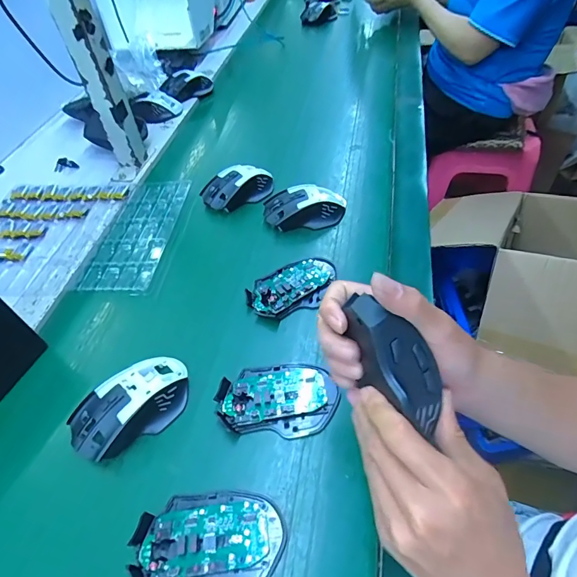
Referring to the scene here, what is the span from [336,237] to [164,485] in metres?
0.349

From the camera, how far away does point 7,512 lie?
0.424m

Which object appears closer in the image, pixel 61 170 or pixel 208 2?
pixel 61 170

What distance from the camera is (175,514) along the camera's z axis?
32.5 centimetres

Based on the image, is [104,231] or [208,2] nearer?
[104,231]

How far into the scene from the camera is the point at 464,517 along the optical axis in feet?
0.684

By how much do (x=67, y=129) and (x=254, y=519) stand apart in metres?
0.795

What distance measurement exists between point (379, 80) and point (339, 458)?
2.767 feet

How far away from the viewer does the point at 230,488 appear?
341 millimetres

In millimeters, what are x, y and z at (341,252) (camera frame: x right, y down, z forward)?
(69, -47, 517)

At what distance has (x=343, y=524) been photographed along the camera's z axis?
31.8 cm

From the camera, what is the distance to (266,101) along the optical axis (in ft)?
3.441

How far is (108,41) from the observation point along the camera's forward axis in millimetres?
918

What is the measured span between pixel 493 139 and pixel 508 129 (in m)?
0.044

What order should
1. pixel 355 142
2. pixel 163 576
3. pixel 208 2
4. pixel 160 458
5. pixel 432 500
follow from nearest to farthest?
pixel 432 500 < pixel 163 576 < pixel 160 458 < pixel 355 142 < pixel 208 2

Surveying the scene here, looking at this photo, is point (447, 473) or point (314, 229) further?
point (314, 229)

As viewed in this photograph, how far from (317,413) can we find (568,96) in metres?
1.827

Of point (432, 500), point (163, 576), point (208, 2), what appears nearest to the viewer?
point (432, 500)

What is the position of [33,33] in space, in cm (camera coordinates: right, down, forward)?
(-44.6, -44.6, 69.9)

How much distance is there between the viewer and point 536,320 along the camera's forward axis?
0.691 meters

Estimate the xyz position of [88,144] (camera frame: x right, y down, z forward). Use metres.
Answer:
(-0.367, -0.263, 0.731)

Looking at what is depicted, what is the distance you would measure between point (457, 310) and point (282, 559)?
0.645 metres

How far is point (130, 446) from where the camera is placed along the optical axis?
1.203ft
